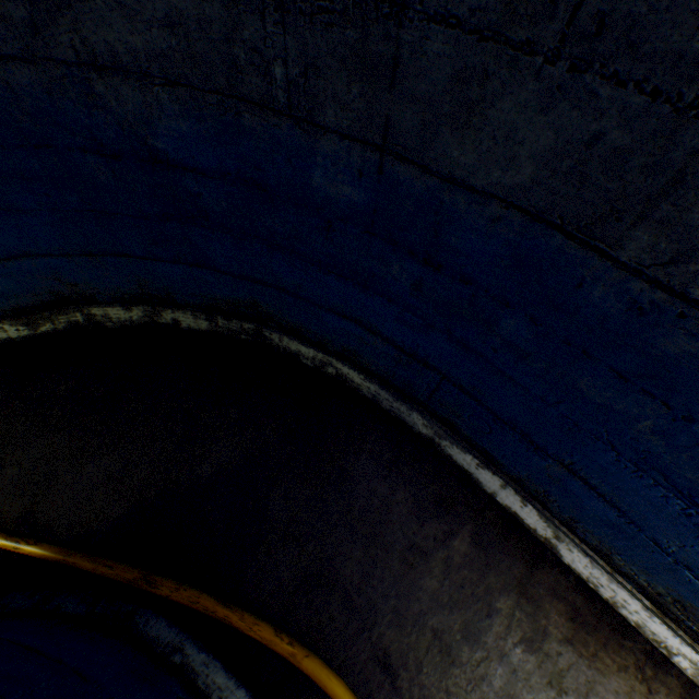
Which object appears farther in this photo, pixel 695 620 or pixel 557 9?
pixel 695 620

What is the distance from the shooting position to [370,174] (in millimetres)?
1244

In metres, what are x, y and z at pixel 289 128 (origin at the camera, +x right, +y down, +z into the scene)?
(-0.21, -0.79, 1.25)

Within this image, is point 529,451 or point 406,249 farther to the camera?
point 529,451

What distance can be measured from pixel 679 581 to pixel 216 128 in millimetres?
2715

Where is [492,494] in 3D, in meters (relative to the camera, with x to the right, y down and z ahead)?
(0.86, 0.87, 2.10)

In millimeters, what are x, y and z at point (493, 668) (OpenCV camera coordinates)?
(704, 1566, 1713)

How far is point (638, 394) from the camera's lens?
1149 millimetres

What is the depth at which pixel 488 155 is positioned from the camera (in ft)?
3.21

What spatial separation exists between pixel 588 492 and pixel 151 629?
2.12 metres

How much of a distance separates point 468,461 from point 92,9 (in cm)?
259

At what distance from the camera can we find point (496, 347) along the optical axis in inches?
57.3

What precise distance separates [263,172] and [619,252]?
130 cm

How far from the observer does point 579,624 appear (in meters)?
1.83

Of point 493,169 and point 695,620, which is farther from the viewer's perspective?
point 695,620

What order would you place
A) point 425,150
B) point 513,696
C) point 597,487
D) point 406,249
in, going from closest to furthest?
point 425,150 < point 406,249 < point 597,487 < point 513,696

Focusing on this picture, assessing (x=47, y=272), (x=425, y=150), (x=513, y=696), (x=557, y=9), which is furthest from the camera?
(x=47, y=272)

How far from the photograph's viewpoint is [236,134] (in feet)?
4.49

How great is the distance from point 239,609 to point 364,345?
150cm

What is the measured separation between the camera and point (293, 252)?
1772 mm

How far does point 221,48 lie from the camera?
114 cm

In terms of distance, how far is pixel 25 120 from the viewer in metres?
1.48

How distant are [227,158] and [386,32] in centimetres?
82
